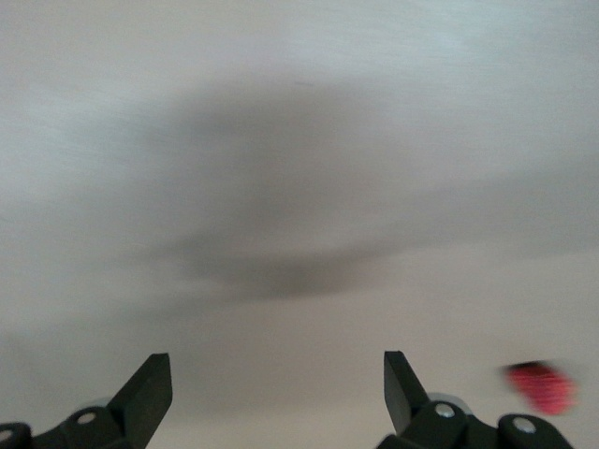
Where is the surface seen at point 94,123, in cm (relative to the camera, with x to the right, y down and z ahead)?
(-13.2, -6.6, 23.0)

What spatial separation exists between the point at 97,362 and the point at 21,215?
0.137m

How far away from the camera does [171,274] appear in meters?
0.267

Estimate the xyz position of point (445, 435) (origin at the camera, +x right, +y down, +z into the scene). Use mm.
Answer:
(37, 54, 93)

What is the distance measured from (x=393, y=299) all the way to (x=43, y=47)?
0.899 feet

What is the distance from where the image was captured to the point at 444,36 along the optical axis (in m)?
0.191

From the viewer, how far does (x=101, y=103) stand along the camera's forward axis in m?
0.225

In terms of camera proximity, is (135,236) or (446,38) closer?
(446,38)

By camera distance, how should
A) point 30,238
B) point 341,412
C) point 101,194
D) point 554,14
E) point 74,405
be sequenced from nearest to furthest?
point 554,14, point 101,194, point 30,238, point 341,412, point 74,405

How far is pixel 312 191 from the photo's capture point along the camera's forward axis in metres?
0.231

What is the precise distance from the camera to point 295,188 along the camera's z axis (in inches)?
9.13

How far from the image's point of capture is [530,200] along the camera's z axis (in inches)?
8.57

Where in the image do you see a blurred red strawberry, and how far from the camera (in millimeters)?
(540,387), 248 millimeters

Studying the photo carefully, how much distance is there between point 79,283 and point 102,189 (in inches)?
3.38

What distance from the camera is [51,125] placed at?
0.767 feet

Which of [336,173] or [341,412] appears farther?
[341,412]

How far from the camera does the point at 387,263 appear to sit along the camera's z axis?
24.4 cm

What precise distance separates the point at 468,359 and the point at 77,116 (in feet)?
1.047
